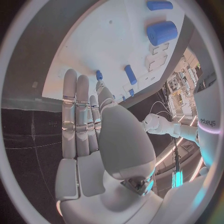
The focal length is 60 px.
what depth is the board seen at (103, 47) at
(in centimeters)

9.0 cm

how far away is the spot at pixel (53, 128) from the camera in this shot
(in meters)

0.534 m

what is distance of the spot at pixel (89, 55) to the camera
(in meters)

0.097 m

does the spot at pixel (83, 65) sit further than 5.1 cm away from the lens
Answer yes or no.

yes

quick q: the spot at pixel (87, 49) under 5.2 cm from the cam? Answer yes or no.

no

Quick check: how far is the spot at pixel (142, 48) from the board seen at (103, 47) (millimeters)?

97 mm

